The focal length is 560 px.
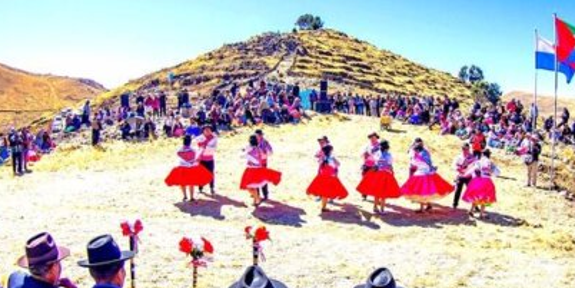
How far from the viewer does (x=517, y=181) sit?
18172 millimetres

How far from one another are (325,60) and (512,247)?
54377mm

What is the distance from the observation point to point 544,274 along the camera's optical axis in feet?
30.5

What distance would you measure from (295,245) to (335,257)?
933 millimetres

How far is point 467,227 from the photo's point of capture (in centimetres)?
1239

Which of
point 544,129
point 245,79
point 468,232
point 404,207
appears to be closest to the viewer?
point 468,232

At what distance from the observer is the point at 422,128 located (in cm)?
2936

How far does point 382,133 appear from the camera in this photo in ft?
86.6

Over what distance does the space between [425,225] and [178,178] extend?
6046 millimetres

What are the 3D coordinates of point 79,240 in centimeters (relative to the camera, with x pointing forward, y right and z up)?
(1060, -384, -178)

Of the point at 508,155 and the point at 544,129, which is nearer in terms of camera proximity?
the point at 508,155

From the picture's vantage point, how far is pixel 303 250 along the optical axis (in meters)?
10.3

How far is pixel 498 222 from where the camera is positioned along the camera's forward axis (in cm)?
1299

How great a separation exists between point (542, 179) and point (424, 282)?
11.7m

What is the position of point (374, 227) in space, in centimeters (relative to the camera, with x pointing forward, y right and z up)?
(1218, 192, -184)

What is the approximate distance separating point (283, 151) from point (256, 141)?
8936 mm

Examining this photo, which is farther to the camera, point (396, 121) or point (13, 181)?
point (396, 121)

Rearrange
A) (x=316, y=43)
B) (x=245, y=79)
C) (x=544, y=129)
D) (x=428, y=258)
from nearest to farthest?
(x=428, y=258) < (x=544, y=129) < (x=245, y=79) < (x=316, y=43)

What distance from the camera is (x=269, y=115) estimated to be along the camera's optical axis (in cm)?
2867

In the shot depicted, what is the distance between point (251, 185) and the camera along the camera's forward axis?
1346 centimetres

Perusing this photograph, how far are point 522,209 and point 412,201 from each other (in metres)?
3.41

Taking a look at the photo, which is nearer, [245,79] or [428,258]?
[428,258]

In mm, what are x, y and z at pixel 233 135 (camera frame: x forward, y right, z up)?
(25420, -2404, 391)
